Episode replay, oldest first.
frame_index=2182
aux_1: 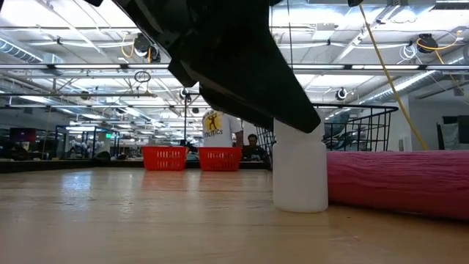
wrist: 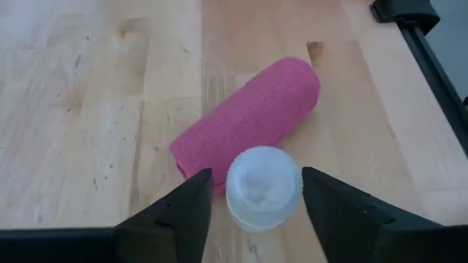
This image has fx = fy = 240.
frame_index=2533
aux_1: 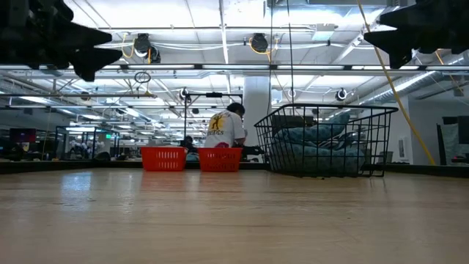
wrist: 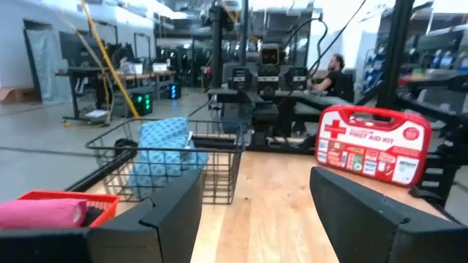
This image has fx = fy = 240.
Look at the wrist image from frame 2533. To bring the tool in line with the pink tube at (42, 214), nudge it left.
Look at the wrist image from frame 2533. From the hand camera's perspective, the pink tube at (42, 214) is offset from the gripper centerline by 0.152 m down.
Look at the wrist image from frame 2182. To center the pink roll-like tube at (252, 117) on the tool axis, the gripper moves 0.001 m left and 0.017 m up.
